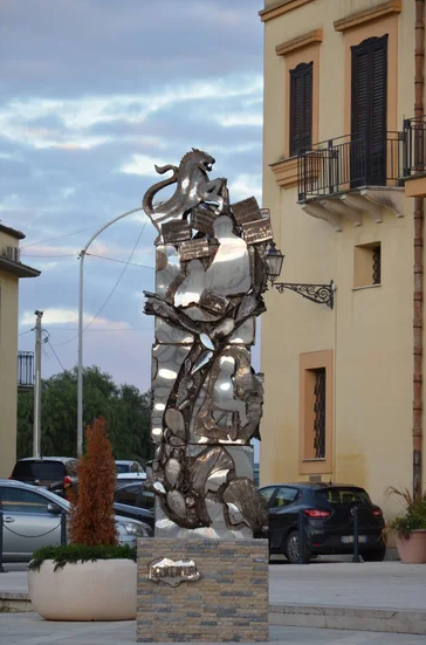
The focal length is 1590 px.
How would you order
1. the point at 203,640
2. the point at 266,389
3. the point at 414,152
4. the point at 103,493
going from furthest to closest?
1. the point at 266,389
2. the point at 414,152
3. the point at 103,493
4. the point at 203,640

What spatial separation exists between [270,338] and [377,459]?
14.9 ft

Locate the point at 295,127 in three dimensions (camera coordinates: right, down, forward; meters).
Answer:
(1.69, -4.00, 32.61)

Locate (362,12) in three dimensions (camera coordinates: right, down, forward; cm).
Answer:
(284, -589, 3031)

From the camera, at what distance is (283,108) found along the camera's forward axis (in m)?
33.1

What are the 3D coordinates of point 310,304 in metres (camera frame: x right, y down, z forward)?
(1.95, -0.35, 31.77)

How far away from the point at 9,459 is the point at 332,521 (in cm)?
2693

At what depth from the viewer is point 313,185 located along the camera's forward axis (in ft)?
102

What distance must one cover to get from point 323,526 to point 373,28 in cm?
959

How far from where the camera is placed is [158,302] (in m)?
13.7

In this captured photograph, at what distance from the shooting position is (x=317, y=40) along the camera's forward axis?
31.8m

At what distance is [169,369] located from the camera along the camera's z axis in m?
13.7

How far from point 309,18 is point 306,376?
722 cm

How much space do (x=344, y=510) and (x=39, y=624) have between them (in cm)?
1233

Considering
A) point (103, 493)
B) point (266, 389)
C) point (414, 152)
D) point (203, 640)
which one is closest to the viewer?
point (203, 640)

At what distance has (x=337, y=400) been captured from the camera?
3079 centimetres

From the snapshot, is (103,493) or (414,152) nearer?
(103,493)

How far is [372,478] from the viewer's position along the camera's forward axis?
2972 centimetres

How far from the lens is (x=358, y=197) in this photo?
29423 millimetres

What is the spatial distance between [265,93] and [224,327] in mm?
20900

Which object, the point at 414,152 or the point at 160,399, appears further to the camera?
the point at 414,152

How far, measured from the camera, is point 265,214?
45.6ft

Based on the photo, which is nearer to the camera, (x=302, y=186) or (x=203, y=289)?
(x=203, y=289)
